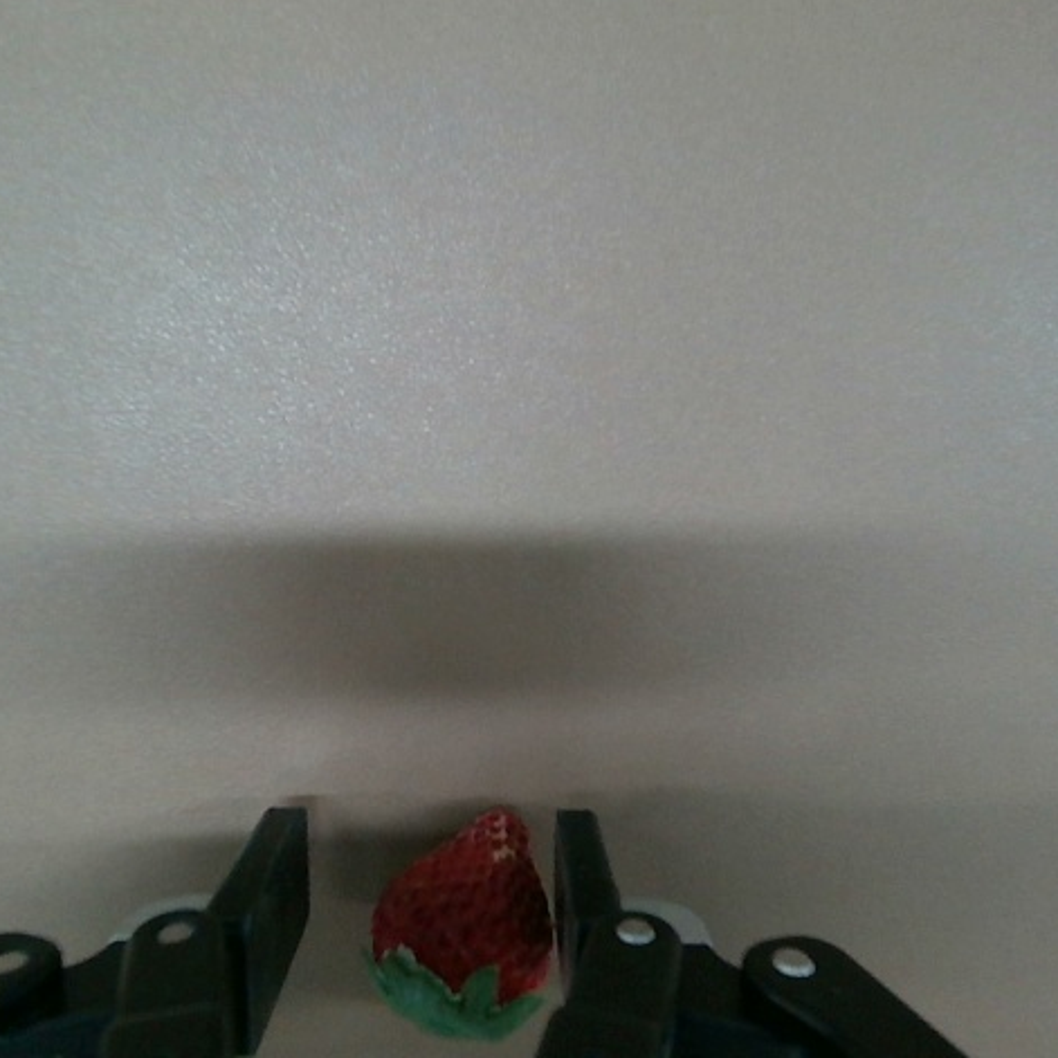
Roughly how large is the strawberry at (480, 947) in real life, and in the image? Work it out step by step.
True size ≈ 3.0 cm
Edge pixels: (418, 859), (527, 1013)
Size in the image = √((527 − 418)² + (1013 − 859)²) = 189 px
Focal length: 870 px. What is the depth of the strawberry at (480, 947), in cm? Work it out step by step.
Distance from the camera = focal length × true size ÷ size in the image = 870 × 3.0 ÷ 189 = 13.8 cm
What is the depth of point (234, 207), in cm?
15.3
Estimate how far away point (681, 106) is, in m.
0.159
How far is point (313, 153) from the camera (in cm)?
15.3
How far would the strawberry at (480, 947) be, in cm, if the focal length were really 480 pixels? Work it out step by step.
Distance from the camera = focal length × true size ÷ size in the image = 480 × 3.0 ÷ 189 = 7.6 cm
